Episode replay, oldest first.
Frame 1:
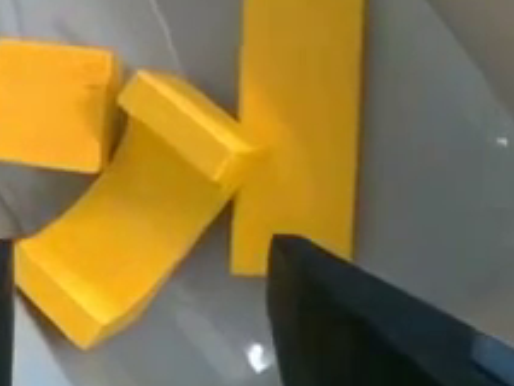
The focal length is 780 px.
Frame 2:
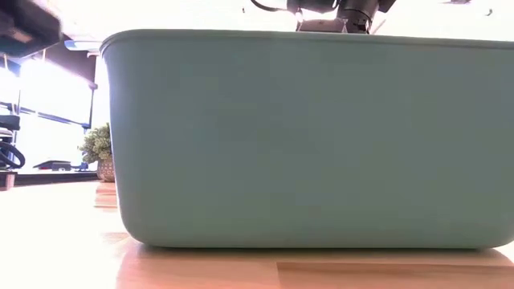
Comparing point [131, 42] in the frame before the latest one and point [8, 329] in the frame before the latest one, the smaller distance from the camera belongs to point [8, 329] in the frame before the latest one.
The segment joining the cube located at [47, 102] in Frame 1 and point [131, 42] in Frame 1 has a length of 0.039 meters.
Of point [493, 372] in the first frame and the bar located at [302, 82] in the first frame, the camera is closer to point [493, 372] in the first frame.
